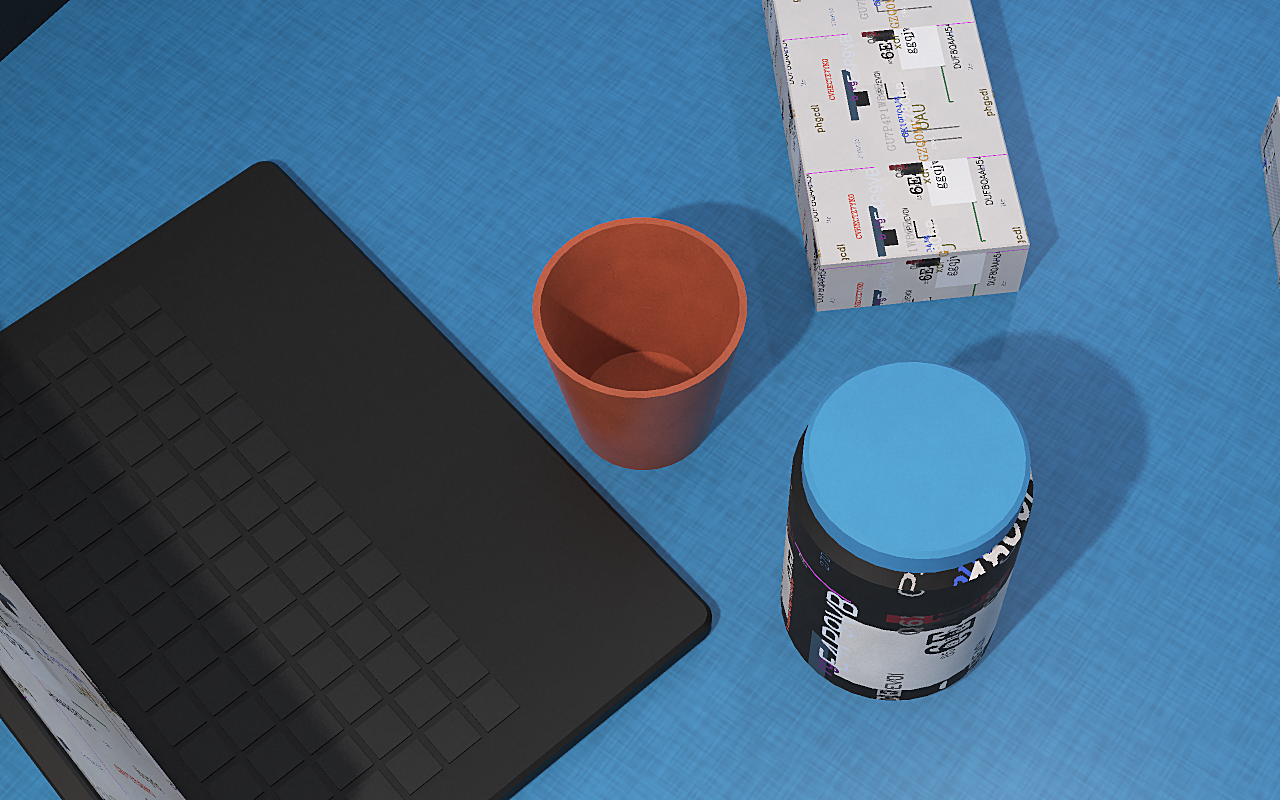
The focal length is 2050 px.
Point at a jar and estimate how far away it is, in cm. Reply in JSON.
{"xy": [903, 528], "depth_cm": 70.3}
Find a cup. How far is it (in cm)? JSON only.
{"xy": [640, 336], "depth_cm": 87.9}
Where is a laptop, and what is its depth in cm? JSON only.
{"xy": [296, 535], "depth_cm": 83.5}
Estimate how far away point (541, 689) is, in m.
0.80
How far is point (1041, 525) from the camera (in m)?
0.84
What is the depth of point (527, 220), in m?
0.93
